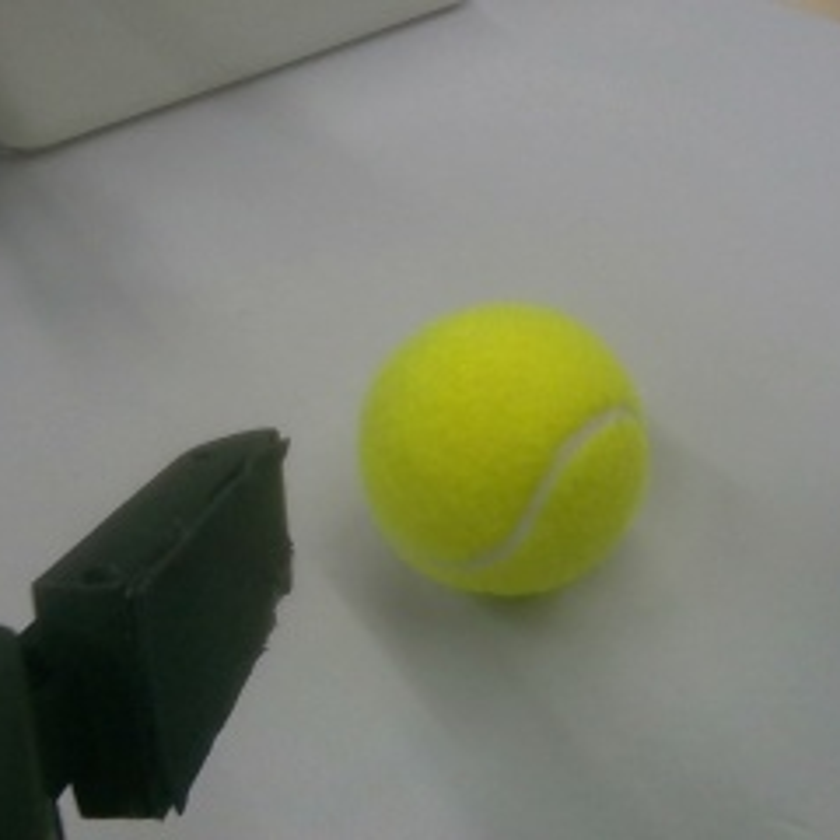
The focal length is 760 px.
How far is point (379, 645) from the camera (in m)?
0.184
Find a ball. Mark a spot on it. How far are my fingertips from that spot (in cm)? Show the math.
Where the fingertips would meet: at (565, 478), depth: about 11.2 cm
Ball: at (505, 449), depth: about 14.9 cm
Ahead = object depth - fingertip depth = 14.9 - 11.2 = 3.7 cm
Right of the fingertips: about -0.9 cm
Down from the fingertips: about -0.3 cm
Total distance = sqrt(ahead^2 + right^2 + down^2) = sqrt(3.7^2 + (-0.9)^2 + (-0.3)^2) = 3.8 cm
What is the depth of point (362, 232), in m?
0.293
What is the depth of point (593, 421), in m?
0.155
